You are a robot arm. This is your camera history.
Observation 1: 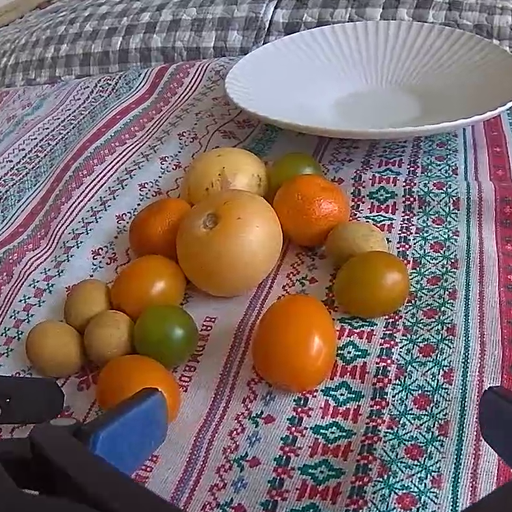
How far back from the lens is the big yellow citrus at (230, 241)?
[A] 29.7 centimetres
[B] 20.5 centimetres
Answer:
B
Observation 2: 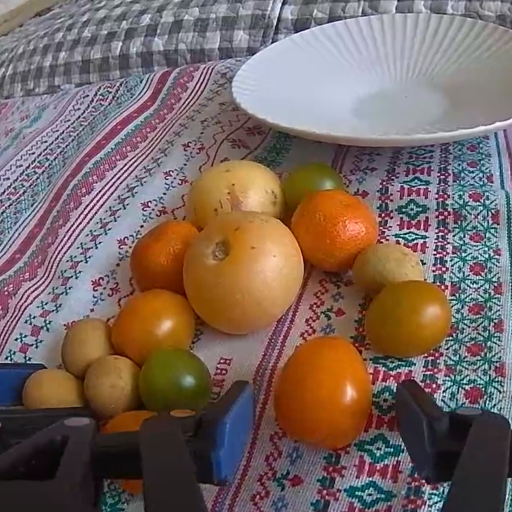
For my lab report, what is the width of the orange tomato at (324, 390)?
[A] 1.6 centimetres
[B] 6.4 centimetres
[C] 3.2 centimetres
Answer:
C
